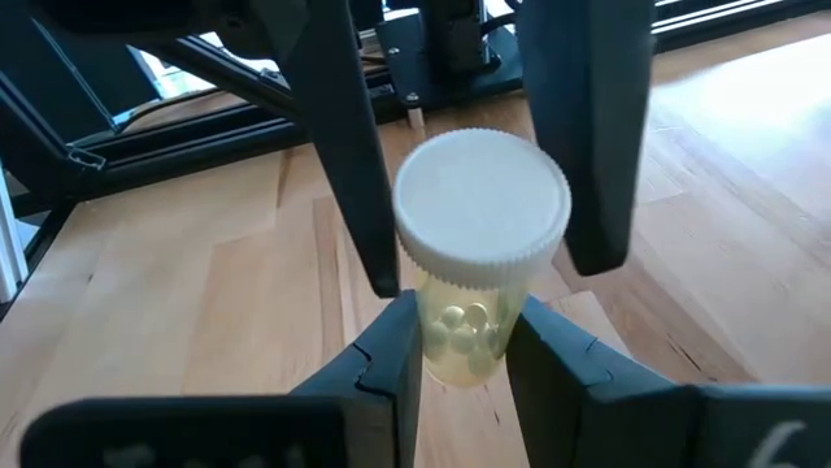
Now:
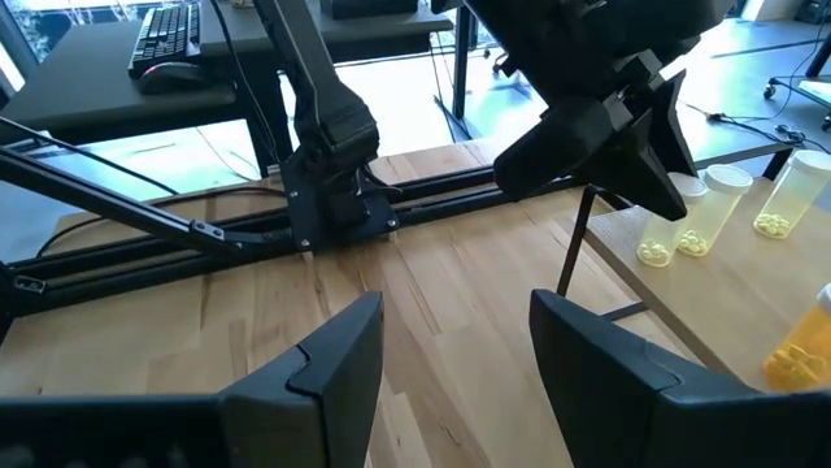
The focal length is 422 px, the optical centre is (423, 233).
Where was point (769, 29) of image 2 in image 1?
out of view
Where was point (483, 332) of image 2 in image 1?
[716, 202]
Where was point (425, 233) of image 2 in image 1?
hidden
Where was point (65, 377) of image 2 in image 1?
[119, 263]
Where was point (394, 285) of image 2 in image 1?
hidden
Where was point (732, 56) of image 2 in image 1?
out of view
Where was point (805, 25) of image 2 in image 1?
out of view
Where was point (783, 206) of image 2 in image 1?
out of view
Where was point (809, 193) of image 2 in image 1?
out of view
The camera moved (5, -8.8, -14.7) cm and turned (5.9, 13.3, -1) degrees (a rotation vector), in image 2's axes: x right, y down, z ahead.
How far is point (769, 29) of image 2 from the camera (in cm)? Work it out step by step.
In image 1: out of view, so can't triangulate
Estimated depth: about 415.0 cm
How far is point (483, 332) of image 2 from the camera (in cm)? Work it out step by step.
In image 1: (716, 202)
Lens distortion: small
With the camera's turn undone = (716, 202) rotated by (-5.9, -13.3, 1) degrees = (589, 250)
Shift in x = 589 - 483 = 106 px
Pixels from centre = 589 - 423 = 166 px
Depth = (focal length * move right - pixels from centre * move ahead) / shift = (422 * 5 - 166 * (-14.7)) / 106 = (2110 - (-2440.2)) / 106 = 4550.2 / 106 = 42.9 cm
